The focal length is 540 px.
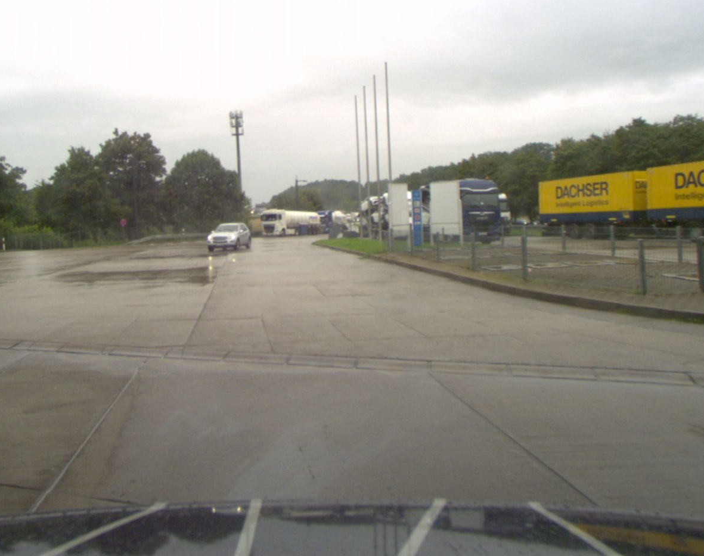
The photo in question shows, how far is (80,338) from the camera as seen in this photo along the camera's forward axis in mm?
7673

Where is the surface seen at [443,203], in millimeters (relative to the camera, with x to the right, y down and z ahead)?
(3821, -3380, 25148)

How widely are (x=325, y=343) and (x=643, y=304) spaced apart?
5.53 m

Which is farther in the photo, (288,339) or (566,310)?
(566,310)

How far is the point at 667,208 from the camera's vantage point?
31.4 meters

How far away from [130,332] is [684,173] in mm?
30386

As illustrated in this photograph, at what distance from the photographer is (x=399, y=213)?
2470 cm

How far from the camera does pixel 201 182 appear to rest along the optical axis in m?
67.5

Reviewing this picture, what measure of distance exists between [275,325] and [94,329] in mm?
2932

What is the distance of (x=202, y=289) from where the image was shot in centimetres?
1346

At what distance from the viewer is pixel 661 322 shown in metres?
8.78

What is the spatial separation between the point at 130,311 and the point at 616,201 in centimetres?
3150

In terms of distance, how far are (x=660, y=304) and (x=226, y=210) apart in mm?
57481

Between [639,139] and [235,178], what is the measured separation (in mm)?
41485

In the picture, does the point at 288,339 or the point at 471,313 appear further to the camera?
the point at 471,313

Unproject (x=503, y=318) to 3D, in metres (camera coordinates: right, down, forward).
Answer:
(2.38, 0.63, 9.68)

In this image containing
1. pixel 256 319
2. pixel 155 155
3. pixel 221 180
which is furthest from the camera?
pixel 221 180

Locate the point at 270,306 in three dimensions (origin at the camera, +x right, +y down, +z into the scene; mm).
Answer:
(-1703, 565, 10773)

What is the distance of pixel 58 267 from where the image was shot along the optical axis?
21411 mm

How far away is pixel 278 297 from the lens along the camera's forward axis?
39.1ft

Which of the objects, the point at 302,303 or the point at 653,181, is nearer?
the point at 302,303

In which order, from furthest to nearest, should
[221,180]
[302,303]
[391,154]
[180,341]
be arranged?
[221,180]
[391,154]
[302,303]
[180,341]

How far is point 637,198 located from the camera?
109 ft
